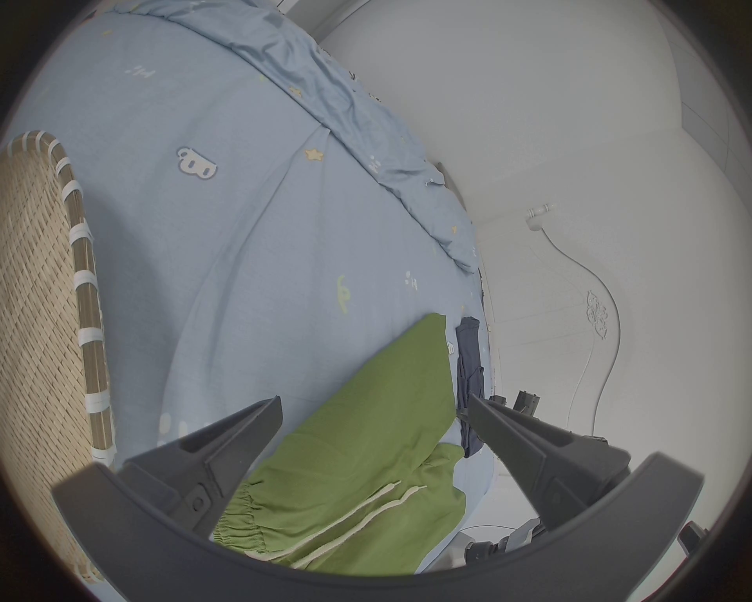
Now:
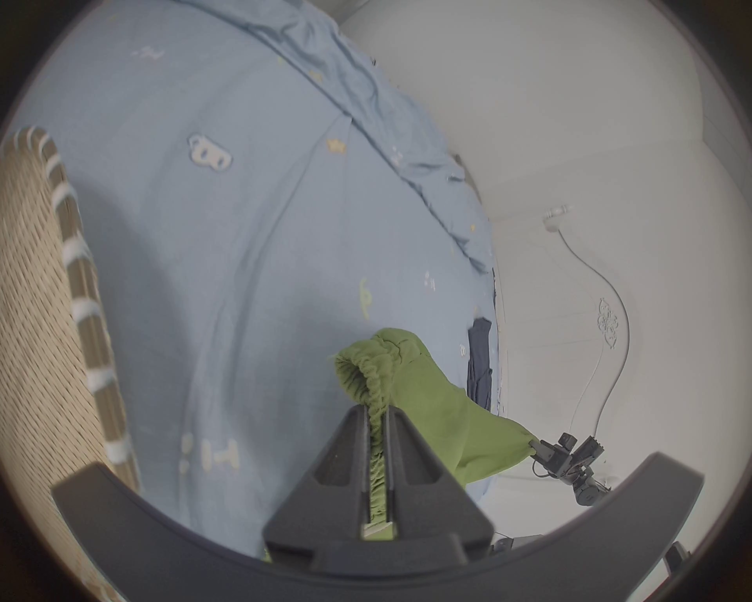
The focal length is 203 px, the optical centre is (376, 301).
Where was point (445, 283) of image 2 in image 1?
[428, 282]
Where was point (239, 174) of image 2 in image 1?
[222, 181]
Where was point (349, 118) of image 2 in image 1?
[327, 129]
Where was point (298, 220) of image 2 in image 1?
[276, 221]
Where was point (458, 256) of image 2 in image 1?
[441, 257]
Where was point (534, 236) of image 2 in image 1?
[519, 236]
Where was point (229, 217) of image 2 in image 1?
[212, 218]
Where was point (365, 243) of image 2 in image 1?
[342, 243]
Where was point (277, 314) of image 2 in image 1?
[254, 305]
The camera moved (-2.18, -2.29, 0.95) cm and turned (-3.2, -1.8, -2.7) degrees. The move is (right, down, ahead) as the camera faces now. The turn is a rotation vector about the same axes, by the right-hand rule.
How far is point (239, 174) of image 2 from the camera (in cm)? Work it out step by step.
Same point in image 1: (222, 181)
Lens distortion: too large to triangulate
Depth by eye ≈ 15.5 cm
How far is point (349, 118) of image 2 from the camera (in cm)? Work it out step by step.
Same point in image 1: (327, 129)
Lens distortion: too large to triangulate
Depth by eye ≈ 30.5 cm
